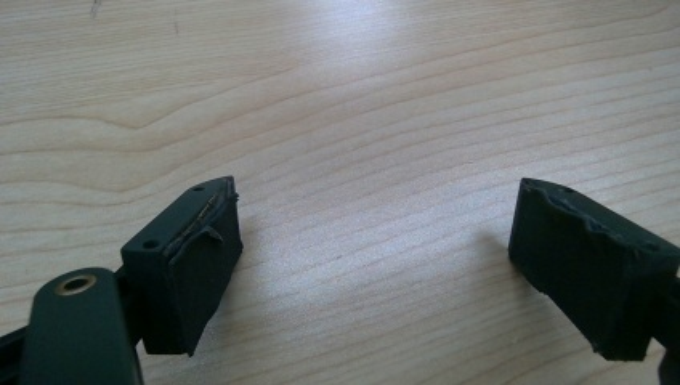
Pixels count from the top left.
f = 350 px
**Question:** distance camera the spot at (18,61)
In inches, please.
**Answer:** Approx. 5.3 inches

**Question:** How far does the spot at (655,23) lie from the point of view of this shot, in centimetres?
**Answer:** Approx. 14.3 centimetres

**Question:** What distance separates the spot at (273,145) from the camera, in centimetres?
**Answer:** Approx. 11.7 centimetres

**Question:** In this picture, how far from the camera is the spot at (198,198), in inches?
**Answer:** Approx. 3.1 inches

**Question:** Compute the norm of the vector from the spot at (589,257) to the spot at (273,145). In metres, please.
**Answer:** Approx. 0.091 metres

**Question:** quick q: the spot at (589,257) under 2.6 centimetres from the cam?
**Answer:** No

